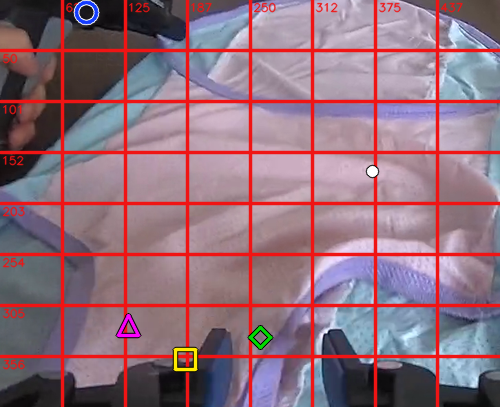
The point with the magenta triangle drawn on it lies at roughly 20.4 centimetres from the camera.
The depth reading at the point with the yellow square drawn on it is 18.9 centimetres.
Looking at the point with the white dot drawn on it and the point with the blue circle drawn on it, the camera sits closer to the point with the white dot drawn on it.
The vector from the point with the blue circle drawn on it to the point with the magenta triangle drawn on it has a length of 22.3 centimetres.
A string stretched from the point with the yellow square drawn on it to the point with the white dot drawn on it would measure 13.2 centimetres.
